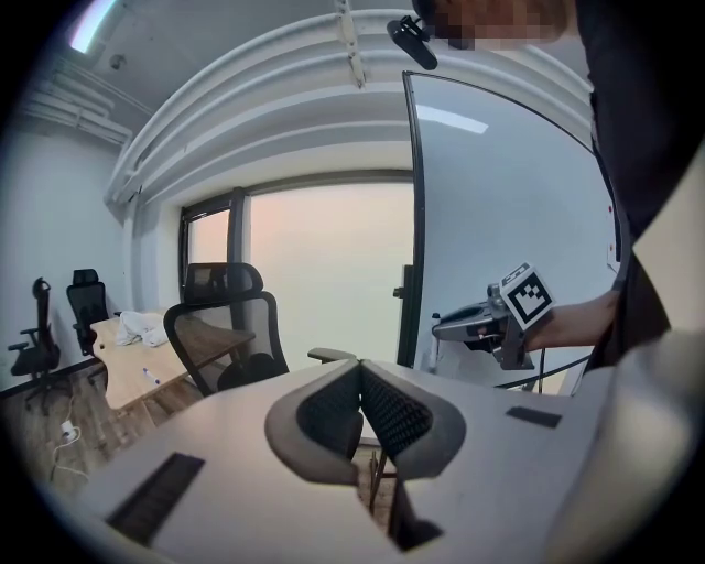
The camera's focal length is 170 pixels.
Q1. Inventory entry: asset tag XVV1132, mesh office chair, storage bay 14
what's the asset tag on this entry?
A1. The asset tag is XVV1132.

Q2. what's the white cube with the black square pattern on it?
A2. A fiducial marker cube.

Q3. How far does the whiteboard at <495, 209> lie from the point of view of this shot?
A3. 28.9 cm

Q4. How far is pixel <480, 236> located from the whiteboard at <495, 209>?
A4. 7.8 cm

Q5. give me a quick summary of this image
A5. A fisheye view over a gripper in an office room, with mesh chairs, a wooden table, a whiteboard, and a person at the right with a second gripper device.

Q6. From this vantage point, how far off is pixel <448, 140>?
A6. 28.3 cm

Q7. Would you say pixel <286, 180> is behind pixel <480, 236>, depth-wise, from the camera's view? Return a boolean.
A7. True

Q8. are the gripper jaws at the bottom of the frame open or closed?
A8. The two jaws are closed, with their tips together.

